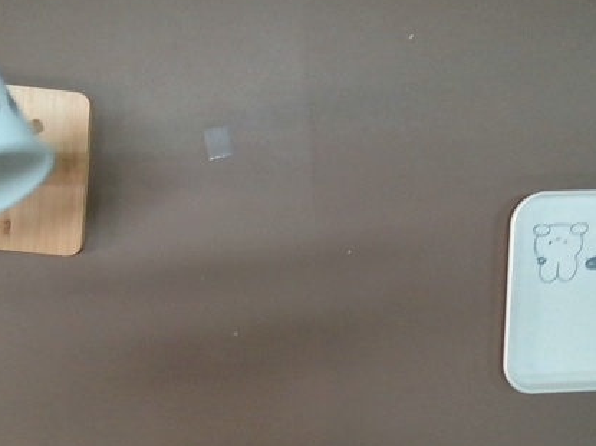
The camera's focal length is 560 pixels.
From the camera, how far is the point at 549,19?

587 millimetres

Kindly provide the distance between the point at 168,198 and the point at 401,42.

276 millimetres

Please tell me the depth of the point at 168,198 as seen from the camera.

552 millimetres

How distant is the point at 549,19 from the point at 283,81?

272 millimetres

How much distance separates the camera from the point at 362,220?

581 millimetres

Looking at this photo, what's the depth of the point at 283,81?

557 millimetres

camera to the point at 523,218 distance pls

602 millimetres

